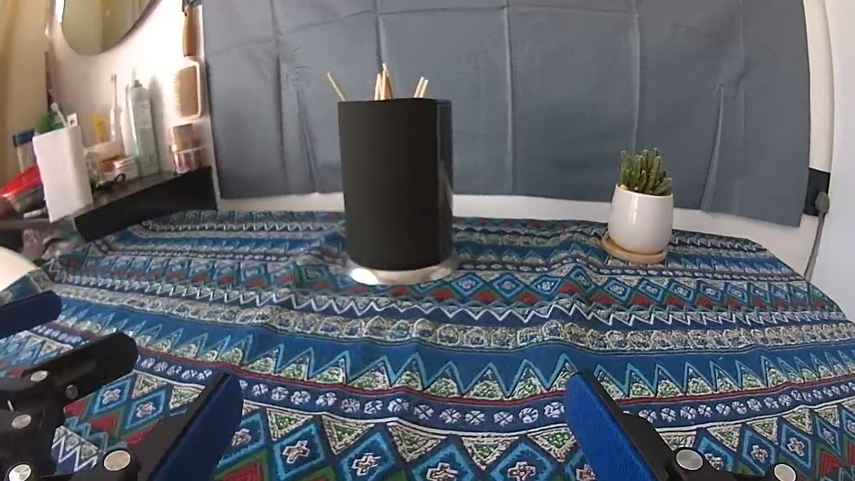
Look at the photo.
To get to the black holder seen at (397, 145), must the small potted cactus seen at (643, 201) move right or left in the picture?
left
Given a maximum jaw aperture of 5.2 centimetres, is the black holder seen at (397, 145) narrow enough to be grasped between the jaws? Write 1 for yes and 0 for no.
0
